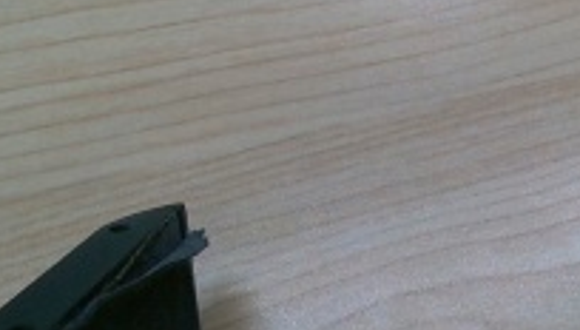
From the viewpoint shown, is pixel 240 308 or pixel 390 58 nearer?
pixel 240 308

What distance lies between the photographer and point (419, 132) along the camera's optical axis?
0.385 ft

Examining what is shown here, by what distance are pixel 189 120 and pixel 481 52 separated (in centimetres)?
6.0

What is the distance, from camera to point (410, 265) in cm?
10.3

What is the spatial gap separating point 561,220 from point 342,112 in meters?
0.047

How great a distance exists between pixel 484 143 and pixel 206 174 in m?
0.053

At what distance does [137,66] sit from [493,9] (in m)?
0.075

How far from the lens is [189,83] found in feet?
0.434

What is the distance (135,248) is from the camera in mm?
82

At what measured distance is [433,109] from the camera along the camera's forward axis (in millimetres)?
120

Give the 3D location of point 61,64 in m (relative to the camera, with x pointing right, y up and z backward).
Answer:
(-0.046, 0.020, -0.140)

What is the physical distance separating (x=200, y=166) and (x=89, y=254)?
1.68 inches

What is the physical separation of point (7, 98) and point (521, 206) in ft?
0.342

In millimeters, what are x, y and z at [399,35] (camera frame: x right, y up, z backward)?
(23, 27, -130)

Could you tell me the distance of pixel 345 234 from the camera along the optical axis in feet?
0.356

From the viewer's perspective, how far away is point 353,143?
118 mm

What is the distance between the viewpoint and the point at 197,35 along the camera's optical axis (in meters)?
0.139

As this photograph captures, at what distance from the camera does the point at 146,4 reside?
0.146 m

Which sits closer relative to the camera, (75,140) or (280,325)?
(280,325)

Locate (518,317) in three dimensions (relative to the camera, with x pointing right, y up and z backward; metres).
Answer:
(0.037, -0.025, -0.095)
